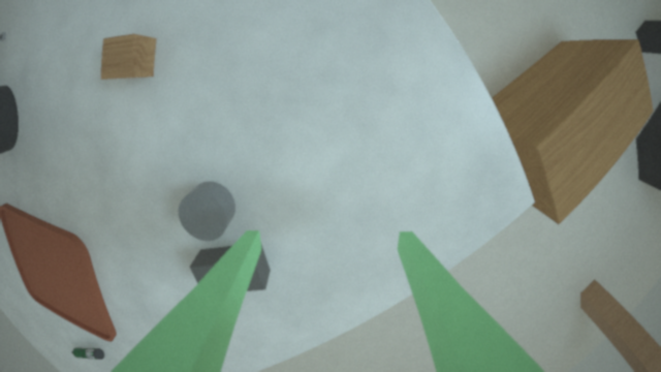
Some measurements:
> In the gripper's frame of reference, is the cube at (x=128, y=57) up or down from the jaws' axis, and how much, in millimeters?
112 up
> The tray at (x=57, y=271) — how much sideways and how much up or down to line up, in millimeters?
346 left, then 98 down
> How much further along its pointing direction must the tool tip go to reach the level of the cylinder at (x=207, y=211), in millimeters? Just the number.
29
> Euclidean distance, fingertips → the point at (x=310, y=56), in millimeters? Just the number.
116
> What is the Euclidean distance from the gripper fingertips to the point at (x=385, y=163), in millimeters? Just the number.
74
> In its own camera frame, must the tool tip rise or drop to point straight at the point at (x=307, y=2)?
up
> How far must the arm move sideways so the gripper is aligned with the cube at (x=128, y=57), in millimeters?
128 left
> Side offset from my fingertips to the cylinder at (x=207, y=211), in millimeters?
84 left
